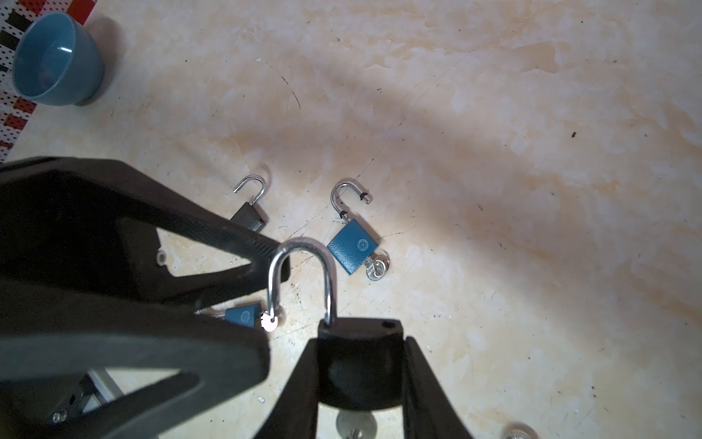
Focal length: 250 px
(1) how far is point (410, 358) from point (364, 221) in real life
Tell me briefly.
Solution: Straight line: 165 mm.
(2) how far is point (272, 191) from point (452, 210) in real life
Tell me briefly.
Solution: Straight line: 185 mm.
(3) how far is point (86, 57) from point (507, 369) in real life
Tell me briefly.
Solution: Straight line: 580 mm.
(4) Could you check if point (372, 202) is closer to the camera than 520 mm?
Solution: yes
